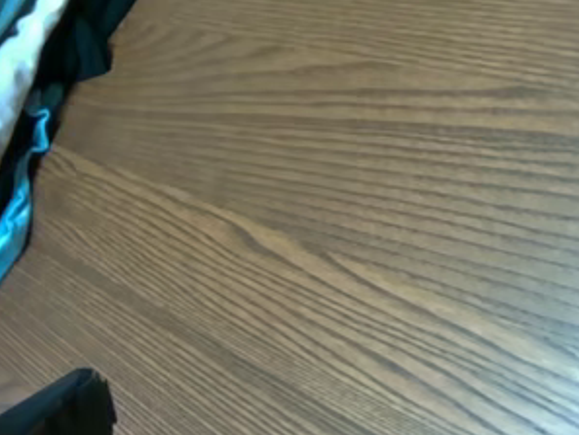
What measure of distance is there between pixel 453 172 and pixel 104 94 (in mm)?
321

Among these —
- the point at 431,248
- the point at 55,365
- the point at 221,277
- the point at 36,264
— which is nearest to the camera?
the point at 431,248

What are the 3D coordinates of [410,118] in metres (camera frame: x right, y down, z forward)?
(0.071, -0.058, 0.361)

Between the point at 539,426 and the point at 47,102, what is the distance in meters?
0.459

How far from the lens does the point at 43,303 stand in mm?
485

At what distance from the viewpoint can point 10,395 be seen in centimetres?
47.1

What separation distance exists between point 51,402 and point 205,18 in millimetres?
452

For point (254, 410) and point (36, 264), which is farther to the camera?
point (36, 264)

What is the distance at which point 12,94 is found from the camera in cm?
51.3

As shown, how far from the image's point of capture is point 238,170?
421 millimetres

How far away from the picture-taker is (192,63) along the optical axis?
0.486m

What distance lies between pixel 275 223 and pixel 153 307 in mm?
101

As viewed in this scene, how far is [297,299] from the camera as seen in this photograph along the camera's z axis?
0.364m

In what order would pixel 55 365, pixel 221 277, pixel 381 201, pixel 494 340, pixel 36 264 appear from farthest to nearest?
pixel 36 264
pixel 55 365
pixel 221 277
pixel 381 201
pixel 494 340

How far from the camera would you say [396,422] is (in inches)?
12.16

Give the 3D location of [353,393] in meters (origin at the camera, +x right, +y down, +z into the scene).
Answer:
(0.034, 0.089, 0.326)

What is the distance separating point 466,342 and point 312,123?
169 millimetres

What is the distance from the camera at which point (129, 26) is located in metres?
0.548

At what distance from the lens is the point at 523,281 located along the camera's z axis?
29.5 centimetres

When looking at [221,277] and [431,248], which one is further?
[221,277]

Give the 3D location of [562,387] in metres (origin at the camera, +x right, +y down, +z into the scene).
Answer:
(0.120, 0.074, 0.272)

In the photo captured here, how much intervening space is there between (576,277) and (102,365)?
0.300 m

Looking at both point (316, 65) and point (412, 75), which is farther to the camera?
point (316, 65)
